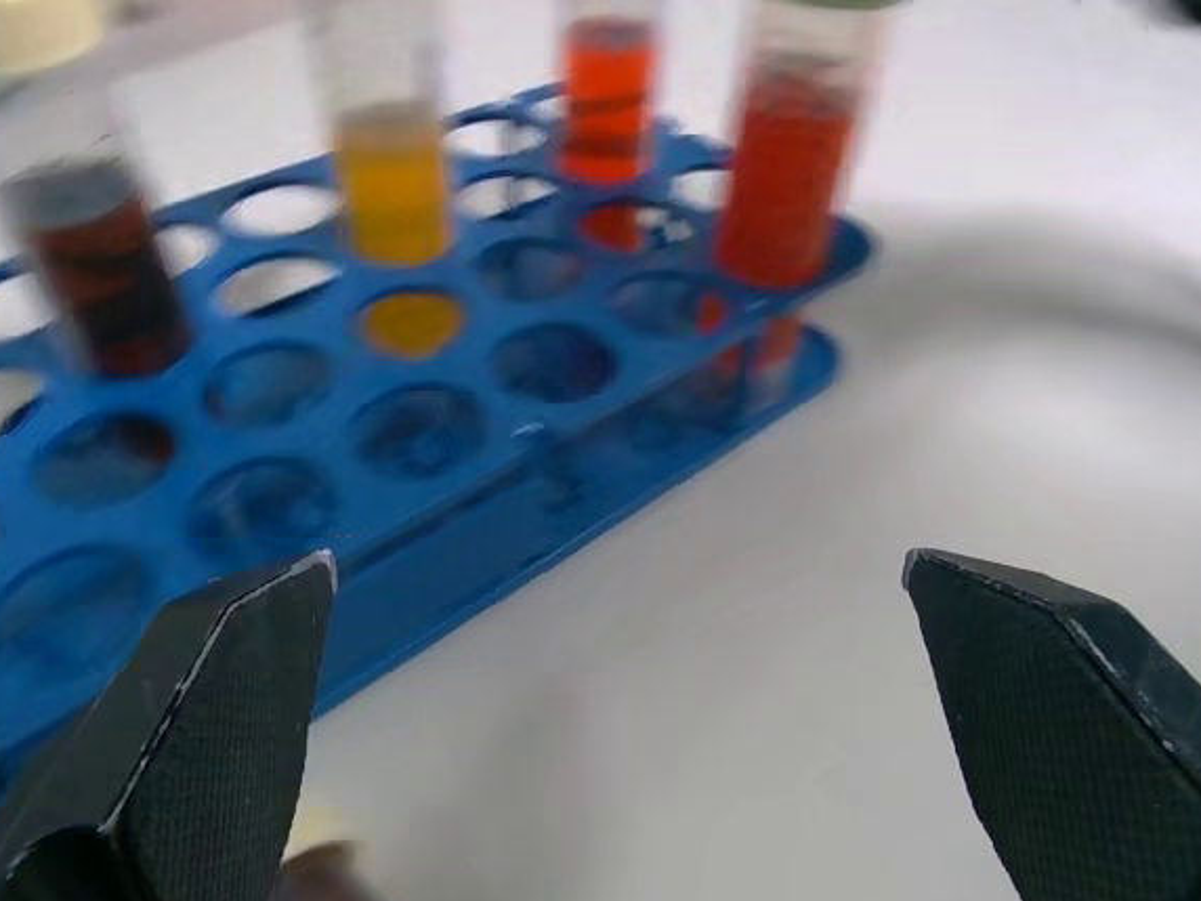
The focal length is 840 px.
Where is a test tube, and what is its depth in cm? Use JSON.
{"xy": [811, 47], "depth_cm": 16.5}
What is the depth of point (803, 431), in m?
0.233
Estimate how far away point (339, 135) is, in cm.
18.5
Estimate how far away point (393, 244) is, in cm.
20.4
